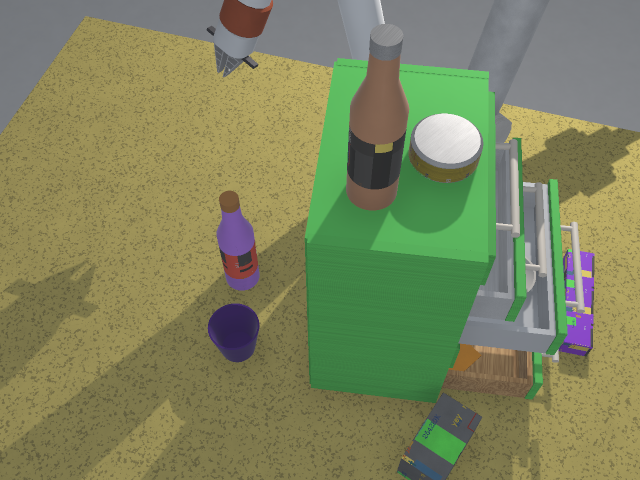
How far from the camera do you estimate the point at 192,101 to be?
1.509 meters

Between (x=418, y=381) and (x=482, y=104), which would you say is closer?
(x=482, y=104)

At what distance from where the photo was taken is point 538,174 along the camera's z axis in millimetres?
1401

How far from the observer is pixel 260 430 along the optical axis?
112.2 cm

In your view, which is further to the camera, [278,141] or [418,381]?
[278,141]

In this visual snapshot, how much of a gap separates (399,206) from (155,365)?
564 mm

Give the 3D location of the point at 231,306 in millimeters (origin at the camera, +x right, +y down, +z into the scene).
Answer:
(-143, 108, 1161)

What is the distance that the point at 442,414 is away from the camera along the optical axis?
1.060 metres

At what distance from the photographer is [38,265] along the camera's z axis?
1.288m

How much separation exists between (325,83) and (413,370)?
2.388 ft

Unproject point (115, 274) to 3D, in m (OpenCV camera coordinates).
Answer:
(-0.365, 0.062, 1.278)

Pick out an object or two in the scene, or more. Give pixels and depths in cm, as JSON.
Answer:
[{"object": "box", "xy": [439, 441], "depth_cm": 103.8}, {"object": "bottle", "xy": [237, 244], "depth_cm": 114.0}]

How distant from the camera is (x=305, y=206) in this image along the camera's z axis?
1359 mm

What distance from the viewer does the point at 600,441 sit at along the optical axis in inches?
43.81

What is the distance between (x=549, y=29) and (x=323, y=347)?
2.199m

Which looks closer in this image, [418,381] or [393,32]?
[393,32]

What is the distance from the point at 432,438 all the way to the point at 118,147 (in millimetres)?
841

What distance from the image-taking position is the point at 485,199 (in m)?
0.833
